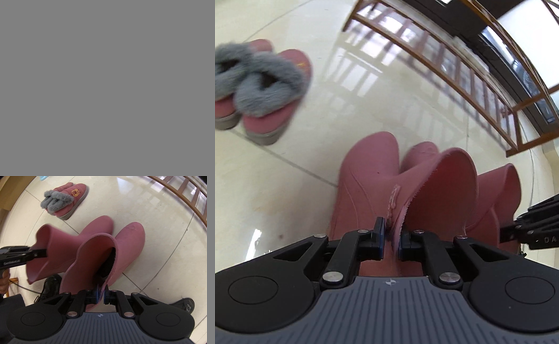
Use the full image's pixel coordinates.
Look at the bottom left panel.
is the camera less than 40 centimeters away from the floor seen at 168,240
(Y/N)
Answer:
Y.
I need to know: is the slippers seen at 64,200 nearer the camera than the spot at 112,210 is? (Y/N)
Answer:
Y.
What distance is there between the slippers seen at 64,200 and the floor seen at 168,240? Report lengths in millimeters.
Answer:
~391 millimeters.
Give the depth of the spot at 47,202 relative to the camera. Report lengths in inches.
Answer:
~11.4 inches.
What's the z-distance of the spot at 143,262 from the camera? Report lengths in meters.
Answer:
~0.299 meters.
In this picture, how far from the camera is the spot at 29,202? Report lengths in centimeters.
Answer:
~47.9 centimeters.
